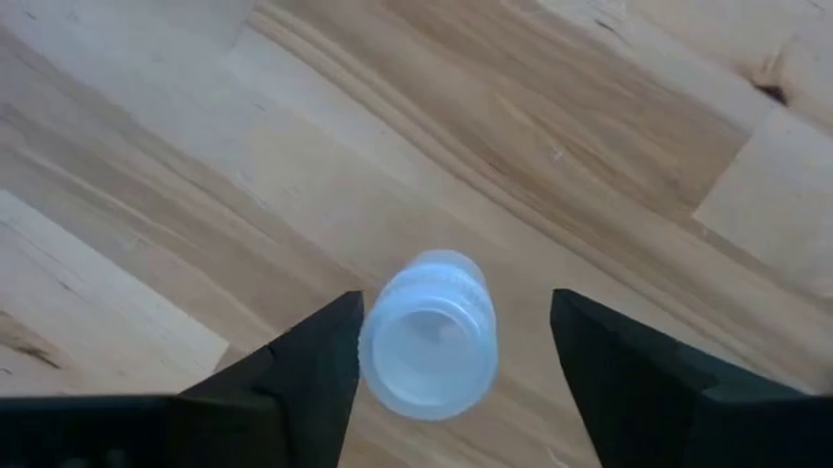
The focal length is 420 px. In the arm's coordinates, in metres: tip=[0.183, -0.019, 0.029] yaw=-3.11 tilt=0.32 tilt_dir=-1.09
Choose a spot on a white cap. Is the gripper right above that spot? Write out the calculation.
White cap: at (430, 333)
Spot straight below the gripper: (466, 306)
Offset right in the picture: about -0.009 m
Offset up in the picture: about -0.005 m
Picture right, in the arm's axes = (cos(yaw), sin(yaw)) = (cos(-3.11), sin(-3.11)) = (-1.000, -0.032)
Picture up, in the arm's axes = (-sin(yaw), cos(yaw)) = (0.032, -1.000)
Move = offset right * picture right + offset up * picture up = -0.009 * (-1.000, -0.032) + (-0.005) * (0.032, -1.000) = (0.009, 0.005) m
Goal = tip + move = (0.183, -0.019) + (0.009, 0.005) = (0.192, -0.014) m
Distance to move = sqrt(0.009^2 + 0.005^2) = 0.010 m
Lined up (within 0.02 m)? 0.010 < 0.02, so yes
